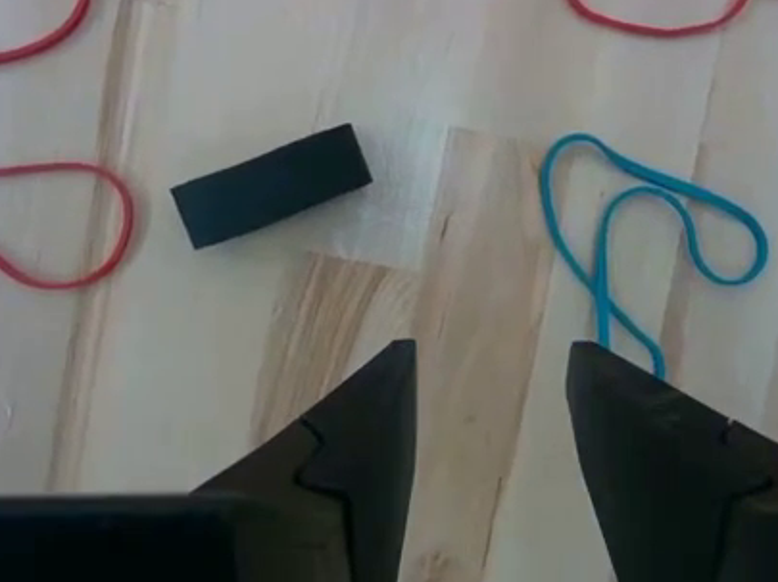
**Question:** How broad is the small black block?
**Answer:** Around 0.018 m, I'd say.

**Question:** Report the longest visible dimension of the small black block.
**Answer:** It measures roughly 0.054 m.

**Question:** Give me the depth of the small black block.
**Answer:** Estimated at 0.175 m.

